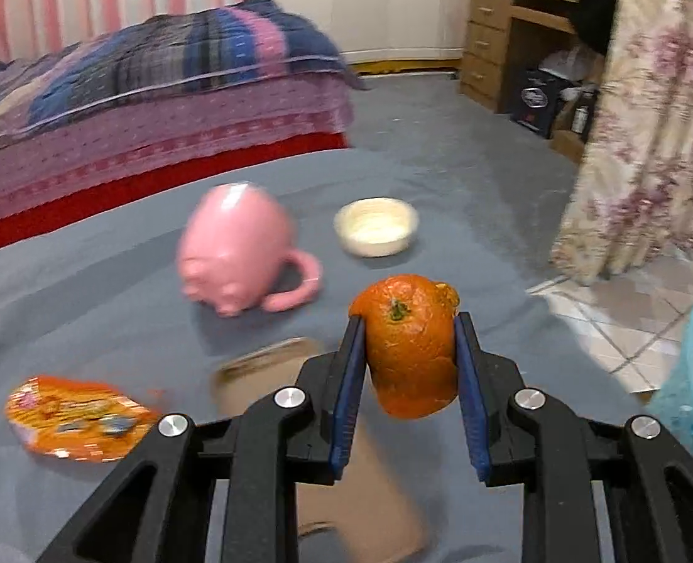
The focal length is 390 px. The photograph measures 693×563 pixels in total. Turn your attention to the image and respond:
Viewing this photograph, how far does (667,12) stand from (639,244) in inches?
25.05

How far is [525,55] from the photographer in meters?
1.61

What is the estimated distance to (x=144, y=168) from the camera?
1.01m

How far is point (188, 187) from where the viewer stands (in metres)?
0.39

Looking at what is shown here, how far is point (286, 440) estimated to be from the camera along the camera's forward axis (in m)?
0.07

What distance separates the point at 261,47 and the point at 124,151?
0.50 metres

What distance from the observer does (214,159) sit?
107.3 cm

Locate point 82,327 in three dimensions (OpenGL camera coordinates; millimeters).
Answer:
(-219, -44, -265)

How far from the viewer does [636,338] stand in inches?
30.84

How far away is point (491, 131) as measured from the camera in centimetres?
167.3

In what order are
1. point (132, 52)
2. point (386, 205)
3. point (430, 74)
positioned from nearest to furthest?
point (386, 205)
point (132, 52)
point (430, 74)

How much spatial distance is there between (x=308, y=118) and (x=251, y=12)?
90.3 centimetres

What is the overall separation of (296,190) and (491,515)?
322 mm

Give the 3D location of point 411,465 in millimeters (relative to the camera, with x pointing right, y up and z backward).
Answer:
(32, -103, -196)

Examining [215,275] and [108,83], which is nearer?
[215,275]

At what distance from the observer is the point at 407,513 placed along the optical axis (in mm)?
175

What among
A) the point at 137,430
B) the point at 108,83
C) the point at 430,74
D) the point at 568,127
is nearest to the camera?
the point at 137,430

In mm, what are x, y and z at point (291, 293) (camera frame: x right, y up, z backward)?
(-40, -9, -277)

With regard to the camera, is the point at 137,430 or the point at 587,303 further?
the point at 587,303

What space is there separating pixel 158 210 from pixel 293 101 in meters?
0.80

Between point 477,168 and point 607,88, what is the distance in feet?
2.77

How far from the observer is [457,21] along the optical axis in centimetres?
222.0

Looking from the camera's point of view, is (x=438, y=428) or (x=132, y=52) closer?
(x=438, y=428)
